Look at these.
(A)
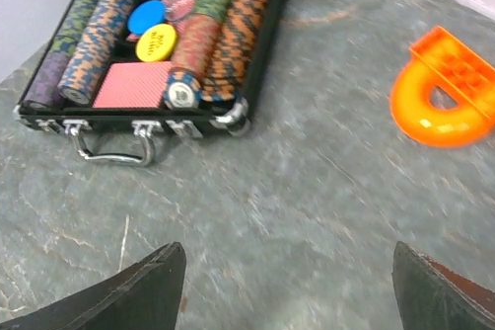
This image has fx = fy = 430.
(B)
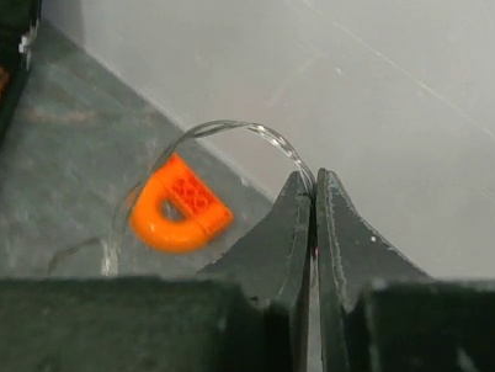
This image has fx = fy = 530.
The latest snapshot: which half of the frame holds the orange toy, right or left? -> left
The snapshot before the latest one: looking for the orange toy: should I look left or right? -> right
